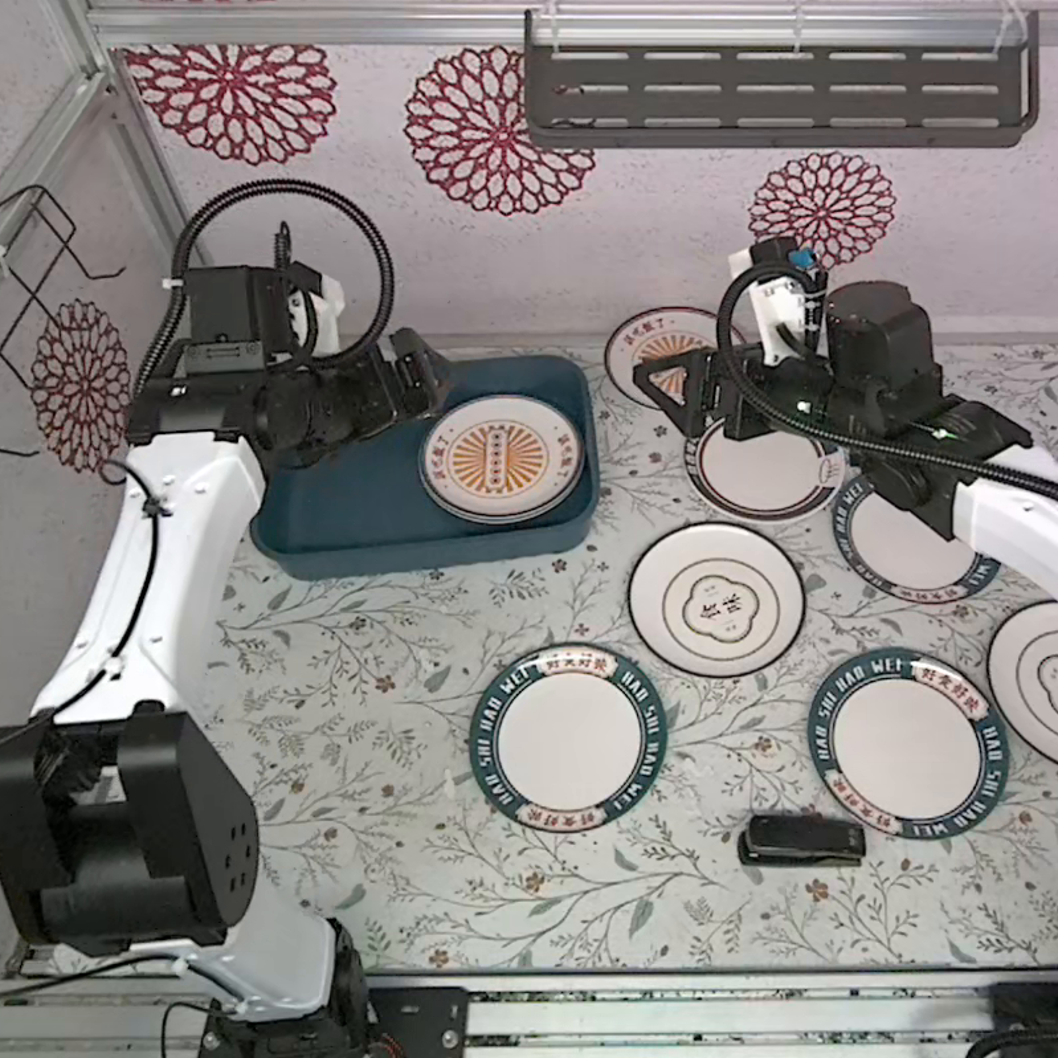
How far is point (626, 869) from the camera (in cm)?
84.2
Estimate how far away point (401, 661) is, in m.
0.965
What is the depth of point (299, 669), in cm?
96.5
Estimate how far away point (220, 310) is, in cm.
63.4
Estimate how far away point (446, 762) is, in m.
0.901
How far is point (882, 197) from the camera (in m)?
1.146
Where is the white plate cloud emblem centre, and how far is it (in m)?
(711, 600), 1.004 m
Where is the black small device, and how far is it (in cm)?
(767, 838), 81.8 cm
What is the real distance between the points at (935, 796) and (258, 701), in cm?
63.1
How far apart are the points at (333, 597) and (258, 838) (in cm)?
52.5
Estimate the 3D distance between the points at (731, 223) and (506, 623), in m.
0.534
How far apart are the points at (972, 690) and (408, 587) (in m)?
0.568
